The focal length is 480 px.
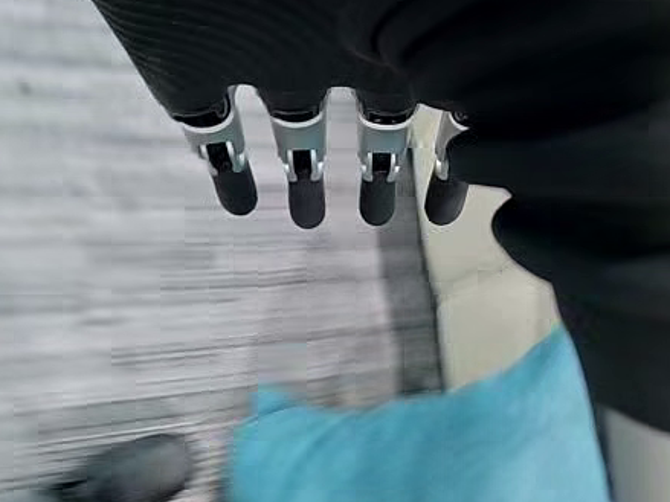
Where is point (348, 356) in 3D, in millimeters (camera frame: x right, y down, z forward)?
(19, 148, 657)

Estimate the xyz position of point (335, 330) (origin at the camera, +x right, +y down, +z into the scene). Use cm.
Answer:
(0.0, 11.2, 66.2)

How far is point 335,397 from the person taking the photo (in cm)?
63.9

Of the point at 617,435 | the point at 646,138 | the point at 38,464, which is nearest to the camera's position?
the point at 646,138

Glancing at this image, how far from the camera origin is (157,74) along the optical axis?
0.104 m

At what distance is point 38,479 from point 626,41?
0.672 meters

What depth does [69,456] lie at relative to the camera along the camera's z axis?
1.818ft

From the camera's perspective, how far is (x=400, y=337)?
68.1 cm

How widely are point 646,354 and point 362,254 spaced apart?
0.638 metres

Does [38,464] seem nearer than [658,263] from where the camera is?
No

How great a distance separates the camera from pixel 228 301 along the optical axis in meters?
0.640

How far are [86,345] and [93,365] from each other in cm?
2.6

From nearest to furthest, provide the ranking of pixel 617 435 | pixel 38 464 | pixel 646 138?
pixel 646 138 → pixel 617 435 → pixel 38 464

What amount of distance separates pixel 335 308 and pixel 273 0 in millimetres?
603

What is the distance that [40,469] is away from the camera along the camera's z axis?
0.544 metres

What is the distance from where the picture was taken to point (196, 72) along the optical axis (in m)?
0.101

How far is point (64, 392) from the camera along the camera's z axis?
57.2 cm

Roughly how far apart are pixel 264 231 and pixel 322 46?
0.593 metres

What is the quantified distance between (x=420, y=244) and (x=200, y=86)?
64.1cm

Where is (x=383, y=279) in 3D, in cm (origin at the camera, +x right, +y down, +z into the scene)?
(7.2, 4.3, 69.6)

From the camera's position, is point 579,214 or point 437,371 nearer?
point 579,214

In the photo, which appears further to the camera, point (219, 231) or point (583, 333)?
point (219, 231)

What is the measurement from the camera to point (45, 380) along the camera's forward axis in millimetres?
571
